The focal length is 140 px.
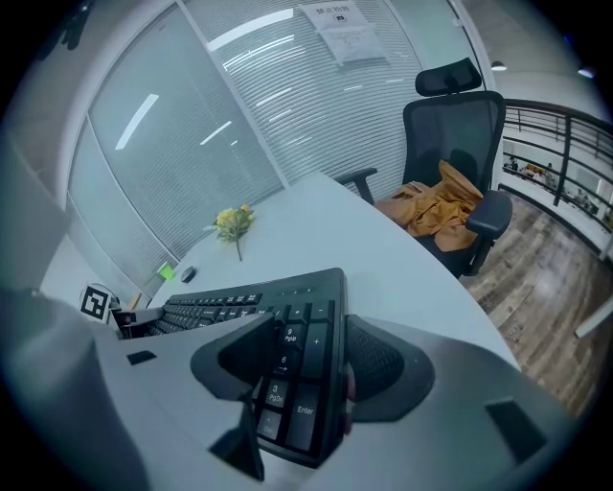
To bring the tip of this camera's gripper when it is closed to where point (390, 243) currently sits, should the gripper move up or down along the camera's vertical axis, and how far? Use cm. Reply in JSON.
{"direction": "up", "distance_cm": 5.4}

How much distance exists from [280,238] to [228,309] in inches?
7.82

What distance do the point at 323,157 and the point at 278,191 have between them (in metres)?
0.301

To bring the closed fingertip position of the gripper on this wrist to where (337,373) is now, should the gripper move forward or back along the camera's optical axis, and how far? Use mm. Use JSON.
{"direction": "back", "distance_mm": 38}

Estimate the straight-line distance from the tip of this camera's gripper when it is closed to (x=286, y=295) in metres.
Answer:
0.019

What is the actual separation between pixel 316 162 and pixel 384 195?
44.9 cm

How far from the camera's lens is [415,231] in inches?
17.65

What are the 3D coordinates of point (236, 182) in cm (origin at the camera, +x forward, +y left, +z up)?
(71.2, 39.2, 33.8)

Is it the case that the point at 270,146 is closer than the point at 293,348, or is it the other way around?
the point at 293,348

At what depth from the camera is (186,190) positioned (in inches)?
26.76

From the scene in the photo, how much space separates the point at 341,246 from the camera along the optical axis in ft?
0.654

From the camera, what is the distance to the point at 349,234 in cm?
21.3

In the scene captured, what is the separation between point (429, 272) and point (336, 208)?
21.8cm

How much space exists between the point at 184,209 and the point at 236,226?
2.136 ft

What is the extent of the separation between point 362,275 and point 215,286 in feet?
0.977

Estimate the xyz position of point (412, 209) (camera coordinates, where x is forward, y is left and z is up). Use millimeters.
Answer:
(467, -396, 130)

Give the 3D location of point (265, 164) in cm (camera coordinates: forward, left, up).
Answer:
(68.0, 21.7, 41.4)

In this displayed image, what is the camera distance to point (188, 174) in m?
0.634

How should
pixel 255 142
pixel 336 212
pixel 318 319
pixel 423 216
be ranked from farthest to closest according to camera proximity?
pixel 255 142, pixel 423 216, pixel 336 212, pixel 318 319

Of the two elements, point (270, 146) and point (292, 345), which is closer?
point (292, 345)

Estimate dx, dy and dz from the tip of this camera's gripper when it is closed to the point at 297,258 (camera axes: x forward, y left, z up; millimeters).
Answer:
(119, 9, 30)

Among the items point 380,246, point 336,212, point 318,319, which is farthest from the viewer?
point 336,212

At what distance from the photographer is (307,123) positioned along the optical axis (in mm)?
584

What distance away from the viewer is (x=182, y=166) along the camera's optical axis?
603 mm

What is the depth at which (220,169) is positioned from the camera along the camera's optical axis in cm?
66.0

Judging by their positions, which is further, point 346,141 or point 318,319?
point 346,141

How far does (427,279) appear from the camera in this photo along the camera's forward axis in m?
0.109
